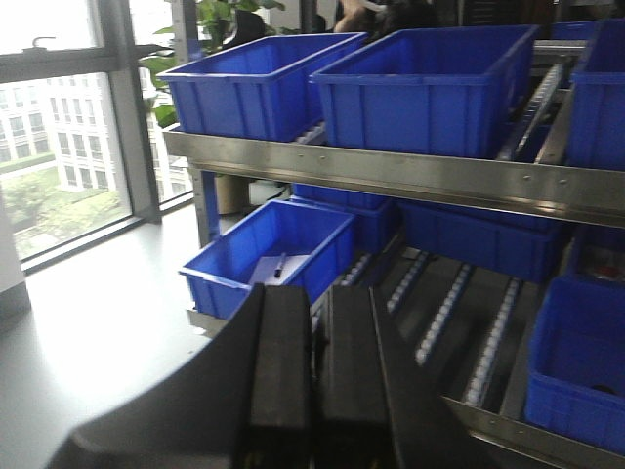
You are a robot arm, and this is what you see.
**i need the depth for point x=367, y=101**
Close to 981 mm.

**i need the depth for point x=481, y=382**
Close to 1134 mm.

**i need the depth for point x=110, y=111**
Close to 2660 mm.

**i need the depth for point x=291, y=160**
Close to 1114 mm.

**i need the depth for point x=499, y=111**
Close to 978 mm.

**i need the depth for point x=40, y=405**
Close to 1306 mm.

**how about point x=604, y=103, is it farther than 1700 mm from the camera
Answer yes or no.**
no

